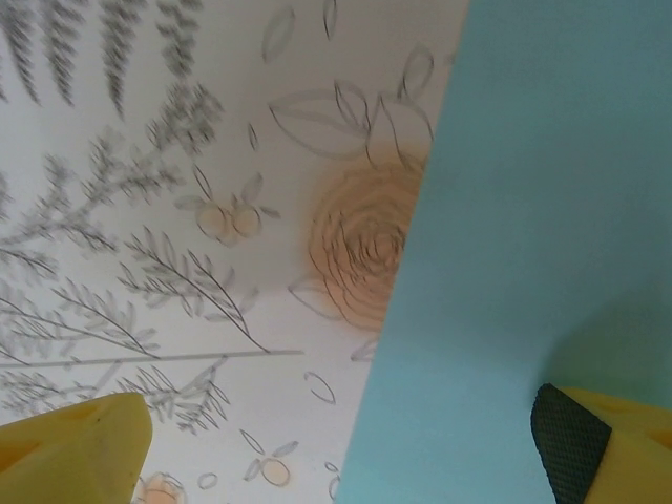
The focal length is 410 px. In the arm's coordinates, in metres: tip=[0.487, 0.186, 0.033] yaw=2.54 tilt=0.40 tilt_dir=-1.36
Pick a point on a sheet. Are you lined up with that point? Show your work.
Sheet: at (546, 211)
Spot straight below the gripper: (361, 375)
Error right in the image ≈ 0.041 m
Error up in the image ≈ 0.044 m
Image right, in the arm's axes = (cos(yaw), sin(yaw)) = (cos(2.54), sin(2.54)) = (-0.824, 0.566)
Image up, in the arm's axes = (-sin(yaw), cos(yaw)) = (-0.566, -0.824)
Move = error right · image right + error up · image up = 0.041 · (-0.824, 0.566) + 0.044 · (-0.566, -0.824) = (-0.059, -0.013) m
Goal = tip + move = (0.487, 0.186) + (-0.059, -0.013) = (0.428, 0.173) m
Distance to move = √((-0.059)² + (-0.013)²) = 0.060 m
Lined up (within 0.02 m)? 0.060 ≥ 0.02, so no
